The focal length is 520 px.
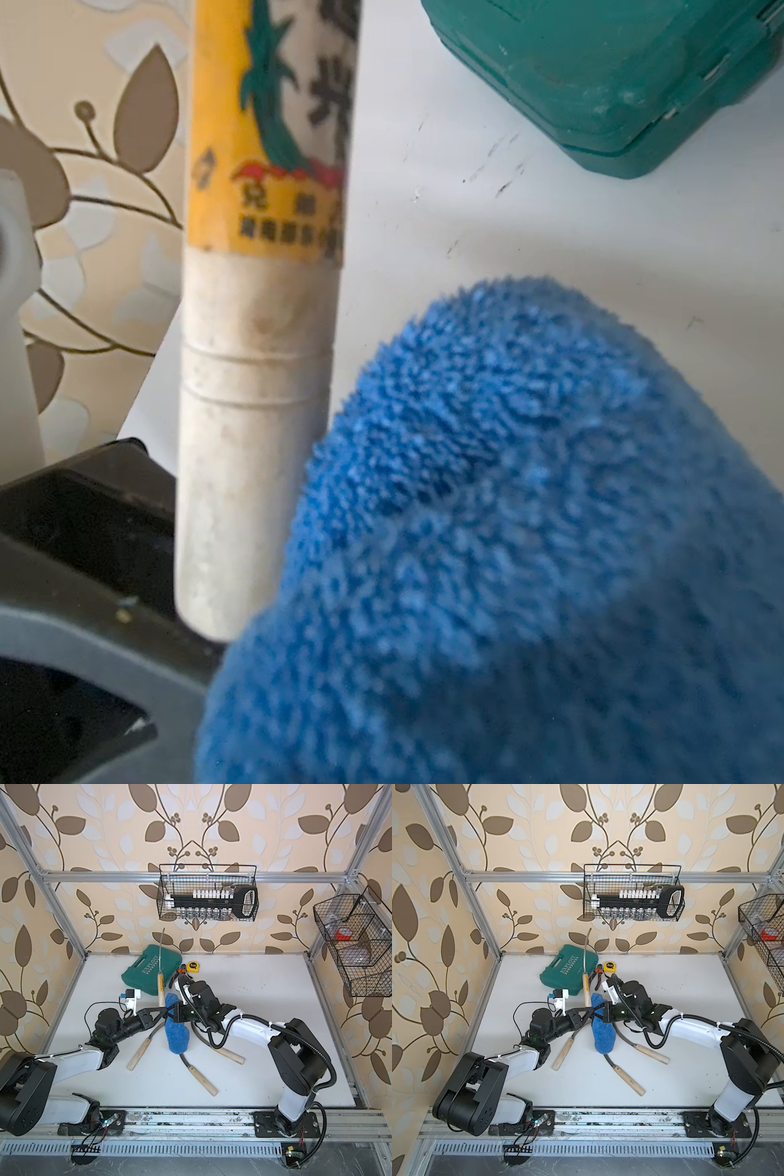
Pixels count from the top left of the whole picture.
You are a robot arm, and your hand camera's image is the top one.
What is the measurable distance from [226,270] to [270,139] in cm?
1.6

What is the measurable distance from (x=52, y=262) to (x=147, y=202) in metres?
0.11

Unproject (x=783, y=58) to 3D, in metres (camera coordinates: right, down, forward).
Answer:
(0.158, -0.127, 0.224)

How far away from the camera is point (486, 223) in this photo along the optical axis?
0.971ft

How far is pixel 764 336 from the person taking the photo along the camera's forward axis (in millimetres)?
203

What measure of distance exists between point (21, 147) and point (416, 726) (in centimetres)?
57.8

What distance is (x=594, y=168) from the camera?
0.26 m

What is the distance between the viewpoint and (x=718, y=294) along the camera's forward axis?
216 millimetres

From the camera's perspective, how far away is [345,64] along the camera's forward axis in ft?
0.20

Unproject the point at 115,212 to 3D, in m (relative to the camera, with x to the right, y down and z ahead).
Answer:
(-0.292, -0.177, 0.518)

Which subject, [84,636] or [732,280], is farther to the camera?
[732,280]

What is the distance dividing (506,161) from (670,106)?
0.09m

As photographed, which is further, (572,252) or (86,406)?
(86,406)

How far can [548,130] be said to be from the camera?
0.25 m

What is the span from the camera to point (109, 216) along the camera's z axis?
1.695ft

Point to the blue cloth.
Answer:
(558, 568)

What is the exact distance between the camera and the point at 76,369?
0.56 meters

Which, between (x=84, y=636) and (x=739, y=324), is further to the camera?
(x=739, y=324)
